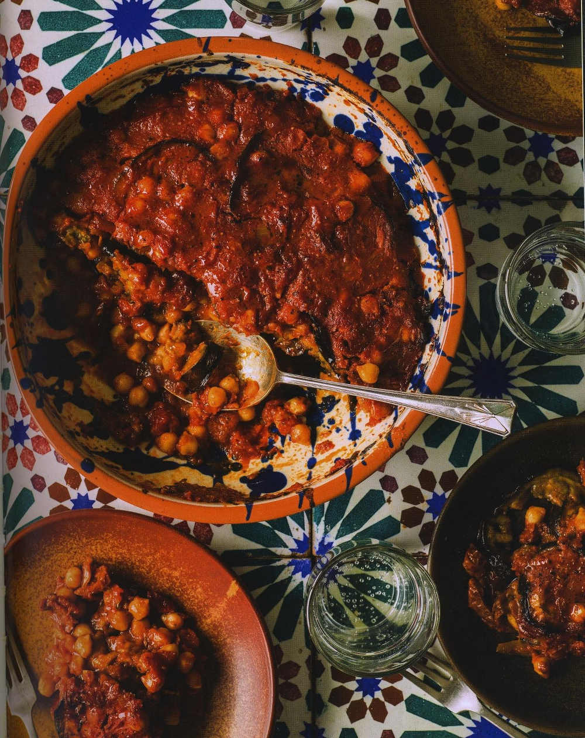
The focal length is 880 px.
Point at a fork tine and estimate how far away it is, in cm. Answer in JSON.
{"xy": [537, 59], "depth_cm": 49.3}
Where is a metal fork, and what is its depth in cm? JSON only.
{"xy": [544, 47], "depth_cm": 49.4}
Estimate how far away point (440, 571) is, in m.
0.50
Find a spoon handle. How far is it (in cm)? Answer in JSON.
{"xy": [424, 402], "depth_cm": 46.6}
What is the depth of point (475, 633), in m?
0.51
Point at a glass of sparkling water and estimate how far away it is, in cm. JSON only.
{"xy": [371, 608], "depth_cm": 51.9}
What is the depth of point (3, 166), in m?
0.50
